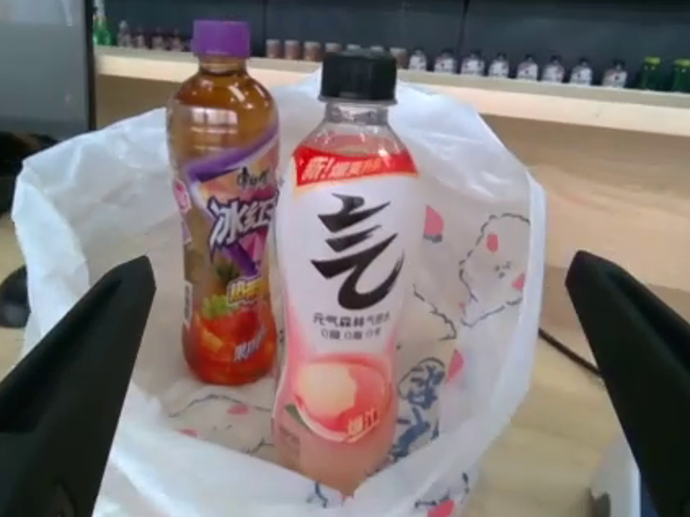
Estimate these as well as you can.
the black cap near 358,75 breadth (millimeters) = 19
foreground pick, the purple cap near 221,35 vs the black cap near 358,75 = black cap
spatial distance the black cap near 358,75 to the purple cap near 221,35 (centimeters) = 11.4
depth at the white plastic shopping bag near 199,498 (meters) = 0.241
